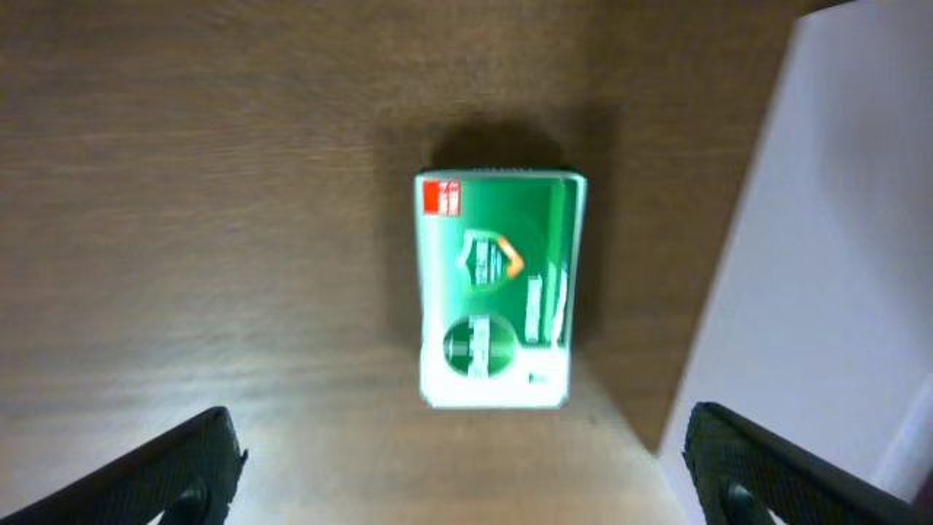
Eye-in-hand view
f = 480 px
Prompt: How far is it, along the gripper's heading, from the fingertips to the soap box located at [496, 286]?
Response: I'd say 7.2 centimeters.

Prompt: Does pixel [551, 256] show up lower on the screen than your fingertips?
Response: No.

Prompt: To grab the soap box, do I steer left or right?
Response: That's right.

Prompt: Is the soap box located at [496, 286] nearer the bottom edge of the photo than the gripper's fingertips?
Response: No.

